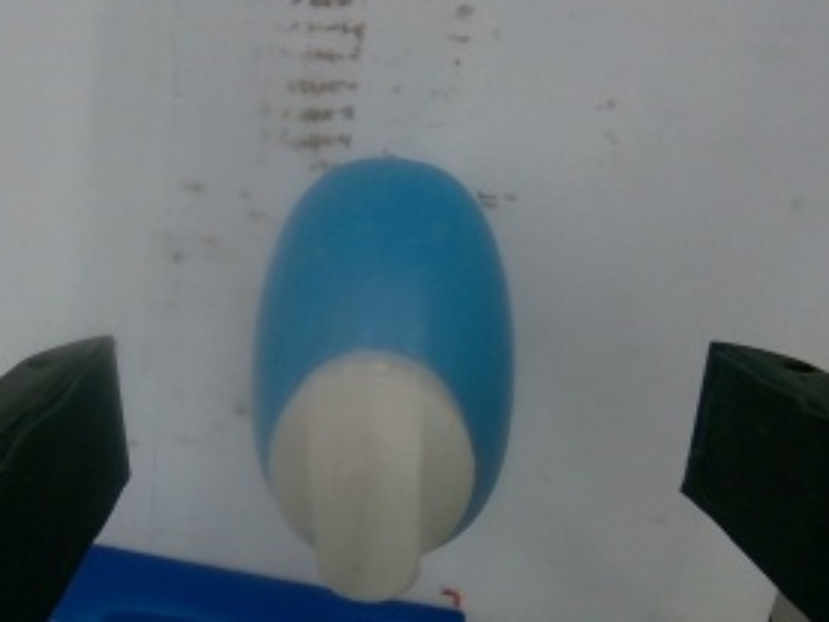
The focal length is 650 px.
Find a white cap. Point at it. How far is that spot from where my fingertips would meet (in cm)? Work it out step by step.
Where the fingertips would meet: at (395, 365), depth: about 11.4 cm
White cap: at (373, 482), depth: about 9.5 cm
Ahead = object depth - fingertip depth = 9.5 - 11.4 = -1.9 cm
Right of the fingertips: about -0.5 cm
Down from the fingertips: about 1.6 cm
Total distance = sqrt(ahead^2 + right^2 + down^2) = sqrt((-1.9)^2 + (-0.5)^2 + 1.6^2) = 2.5 cm
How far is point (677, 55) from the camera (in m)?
0.254
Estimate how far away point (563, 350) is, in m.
0.283
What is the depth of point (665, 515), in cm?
29.5
